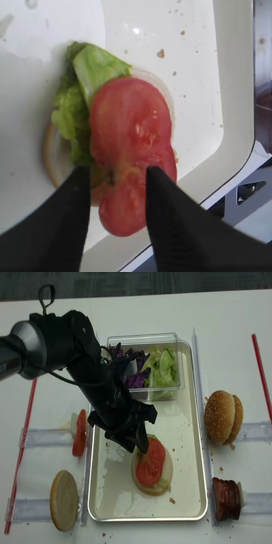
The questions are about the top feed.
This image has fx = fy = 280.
### I need to know whether the tomato slice at (130, 142) is less than 4 centimeters from the hand's fingertips.
A. No
B. Yes
B. Yes

